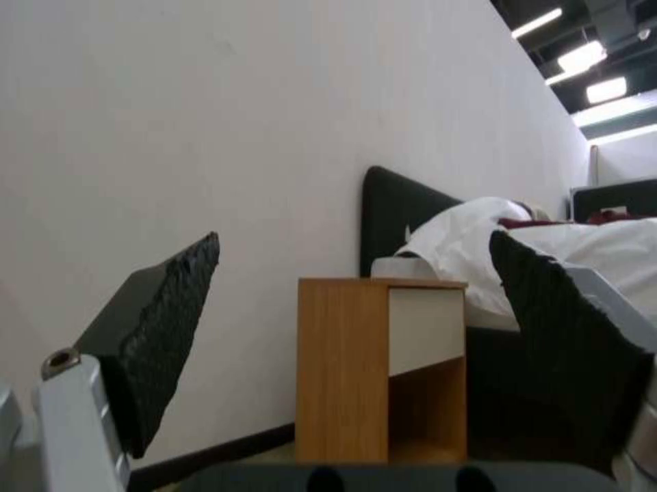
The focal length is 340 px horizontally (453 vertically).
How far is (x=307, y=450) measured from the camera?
86.1cm

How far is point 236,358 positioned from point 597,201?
11.440 ft

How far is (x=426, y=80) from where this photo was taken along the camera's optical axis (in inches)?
67.58

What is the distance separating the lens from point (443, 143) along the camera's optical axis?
1816mm

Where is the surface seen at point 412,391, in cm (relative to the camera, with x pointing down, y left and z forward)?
(33.4, -25.4, 101.0)

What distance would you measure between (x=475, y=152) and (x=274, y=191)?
146.6 cm

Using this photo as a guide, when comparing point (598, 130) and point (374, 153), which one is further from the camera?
point (598, 130)

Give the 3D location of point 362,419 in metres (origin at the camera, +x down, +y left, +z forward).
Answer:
(0.295, -0.075, 0.747)

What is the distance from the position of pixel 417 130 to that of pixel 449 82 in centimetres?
41.8

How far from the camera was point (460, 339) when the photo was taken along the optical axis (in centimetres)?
93.5

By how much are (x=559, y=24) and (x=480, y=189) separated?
3.449 metres

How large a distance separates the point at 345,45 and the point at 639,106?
5.376 m

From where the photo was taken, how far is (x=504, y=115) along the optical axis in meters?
2.352

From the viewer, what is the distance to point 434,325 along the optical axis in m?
0.835

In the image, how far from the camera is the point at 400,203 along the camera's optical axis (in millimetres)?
1477

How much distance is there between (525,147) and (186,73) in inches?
100.84

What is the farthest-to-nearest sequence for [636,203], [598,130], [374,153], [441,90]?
[598,130] → [636,203] → [441,90] → [374,153]

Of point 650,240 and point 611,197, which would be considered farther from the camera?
point 611,197

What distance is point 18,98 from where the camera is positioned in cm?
69.8

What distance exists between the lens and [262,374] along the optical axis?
3.518ft

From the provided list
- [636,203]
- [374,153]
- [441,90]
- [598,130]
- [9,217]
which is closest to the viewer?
[9,217]

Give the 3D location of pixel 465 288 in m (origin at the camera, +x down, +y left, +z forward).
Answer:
(0.092, -0.391, 0.952)

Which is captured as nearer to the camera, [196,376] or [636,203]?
[196,376]
